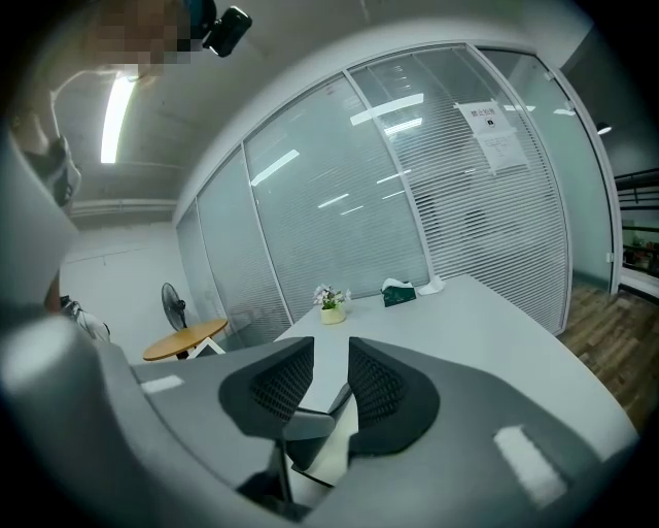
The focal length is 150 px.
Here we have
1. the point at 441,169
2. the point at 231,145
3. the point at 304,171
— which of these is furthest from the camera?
the point at 231,145

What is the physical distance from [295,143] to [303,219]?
55.8cm

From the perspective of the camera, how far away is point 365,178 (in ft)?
2.654

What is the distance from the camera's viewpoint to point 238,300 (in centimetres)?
146.7

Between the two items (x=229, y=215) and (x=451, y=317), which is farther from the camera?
(x=229, y=215)

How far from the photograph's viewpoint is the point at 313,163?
905mm

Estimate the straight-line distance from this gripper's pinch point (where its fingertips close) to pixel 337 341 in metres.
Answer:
0.498

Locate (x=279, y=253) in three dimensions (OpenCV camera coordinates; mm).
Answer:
(-393, -70, 1128)

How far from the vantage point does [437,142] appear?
61.2 cm

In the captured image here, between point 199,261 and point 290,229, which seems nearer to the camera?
point 290,229

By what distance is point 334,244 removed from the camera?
3.124ft

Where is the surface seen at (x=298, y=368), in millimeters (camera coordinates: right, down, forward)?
(-22, 69, 89)

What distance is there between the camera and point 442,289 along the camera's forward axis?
613 millimetres

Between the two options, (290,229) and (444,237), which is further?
(290,229)

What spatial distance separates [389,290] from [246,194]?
4.307 feet

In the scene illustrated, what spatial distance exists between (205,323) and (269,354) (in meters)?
2.190

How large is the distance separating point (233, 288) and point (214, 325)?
0.437 meters

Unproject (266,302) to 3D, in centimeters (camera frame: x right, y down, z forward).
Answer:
(-58.0, 35.4, 128.7)

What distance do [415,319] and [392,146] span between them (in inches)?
34.11

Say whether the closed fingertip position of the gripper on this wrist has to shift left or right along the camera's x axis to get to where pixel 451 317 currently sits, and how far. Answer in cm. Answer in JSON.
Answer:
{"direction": "right", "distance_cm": 39.7}

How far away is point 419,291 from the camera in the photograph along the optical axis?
68.7 cm

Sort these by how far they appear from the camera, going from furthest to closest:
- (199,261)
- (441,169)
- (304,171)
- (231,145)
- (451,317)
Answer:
(199,261)
(231,145)
(304,171)
(441,169)
(451,317)

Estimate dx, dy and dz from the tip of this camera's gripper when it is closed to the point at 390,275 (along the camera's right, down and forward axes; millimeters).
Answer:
(342, 23, 747)

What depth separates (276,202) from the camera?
1064mm

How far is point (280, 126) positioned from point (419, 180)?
1.088 metres

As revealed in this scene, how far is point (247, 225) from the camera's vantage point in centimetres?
121.5

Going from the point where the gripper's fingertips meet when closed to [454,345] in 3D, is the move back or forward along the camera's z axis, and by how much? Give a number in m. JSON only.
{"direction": "forward", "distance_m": 0.197}
